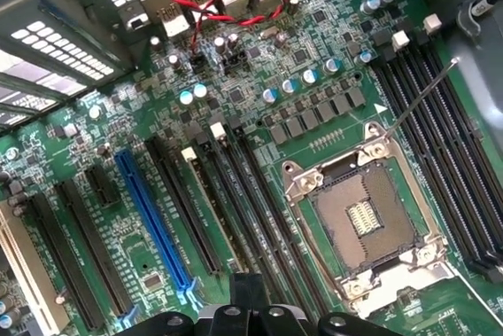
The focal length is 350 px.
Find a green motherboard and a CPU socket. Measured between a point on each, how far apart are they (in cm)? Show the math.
Green motherboard: pixel (290, 41), depth ~ 21.5 cm
CPU socket: pixel (367, 225), depth ~ 21.4 cm
Offset across the image ~ 12.3 cm
Depth offset = 21.5 - 21.4 = 0.1 cm
Distance = sqrt(offset across the image**2 + depth offset**2) = sqrt(12.3**2 + 0.1**2) = 12.3 cm
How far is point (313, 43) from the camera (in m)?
0.214
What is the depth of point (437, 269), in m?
0.204
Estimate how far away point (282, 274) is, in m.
0.214
